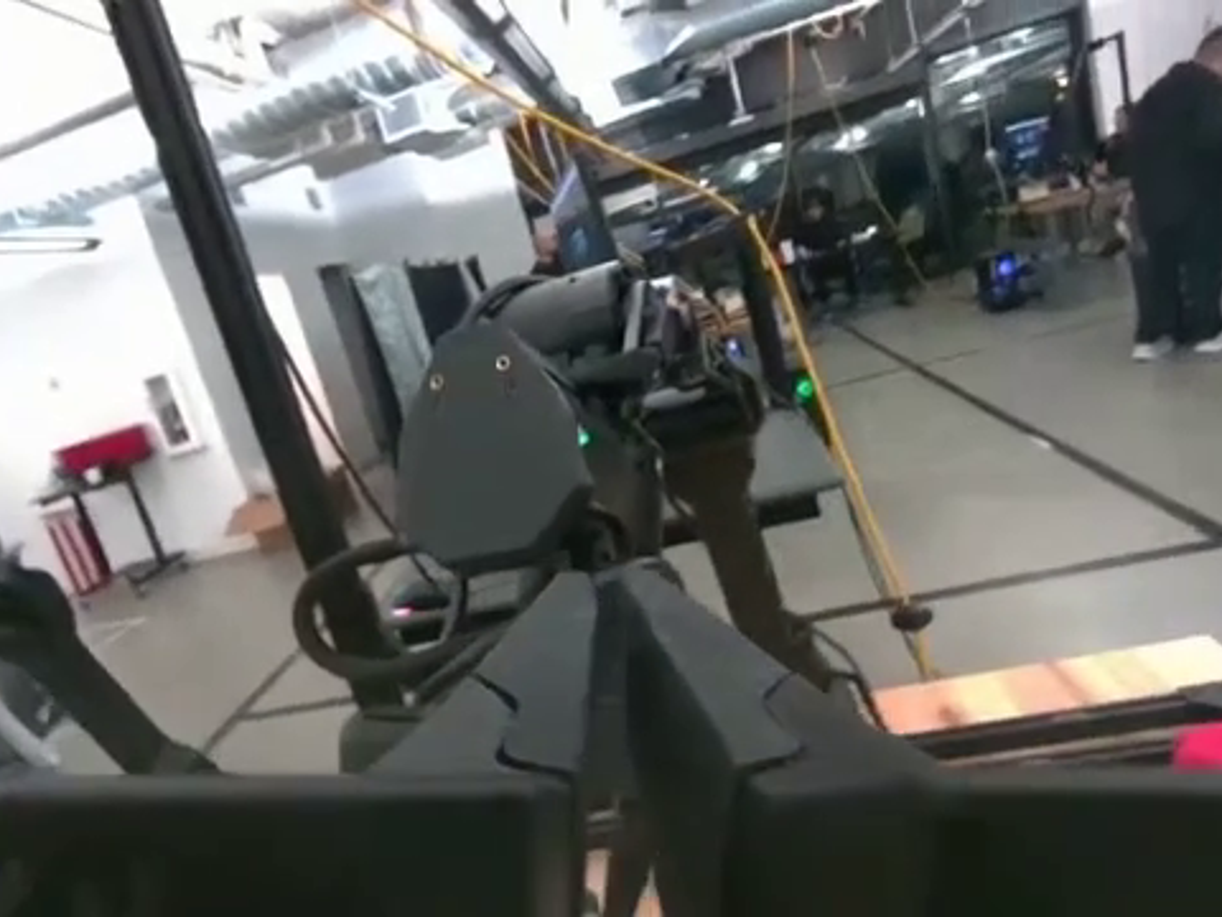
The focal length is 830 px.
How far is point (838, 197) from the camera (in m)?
5.671
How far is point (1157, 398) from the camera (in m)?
3.831
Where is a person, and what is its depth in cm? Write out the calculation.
Pixel: (1187, 179)
Endpoints: (1190, 59), (1190, 347)
Apparent size = 347 - 59 = 288 px
True size ≈ 139.1 cm
Depth = focal length * true size / apparent size = 830 * 139.1 / 288 = 400.9 cm
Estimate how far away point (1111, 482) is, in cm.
315.4
